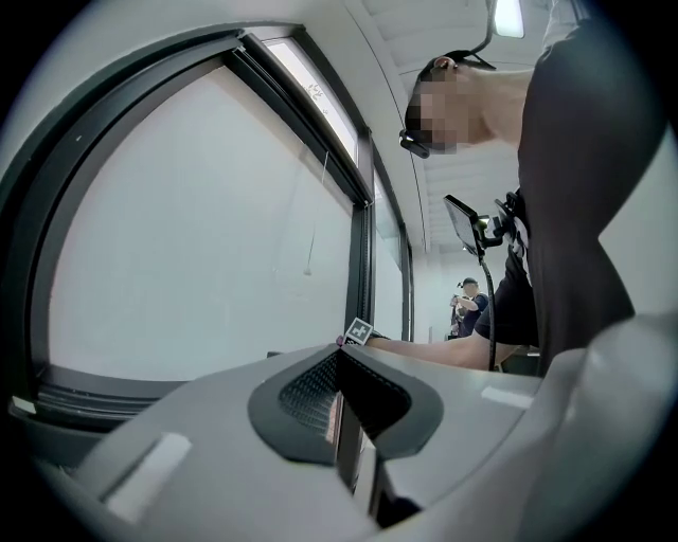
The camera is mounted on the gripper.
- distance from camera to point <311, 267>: 0.57m
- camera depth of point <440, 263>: 3.22m
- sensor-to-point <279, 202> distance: 0.44m
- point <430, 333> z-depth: 2.97m
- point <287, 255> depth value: 0.47m
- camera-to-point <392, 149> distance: 1.43m
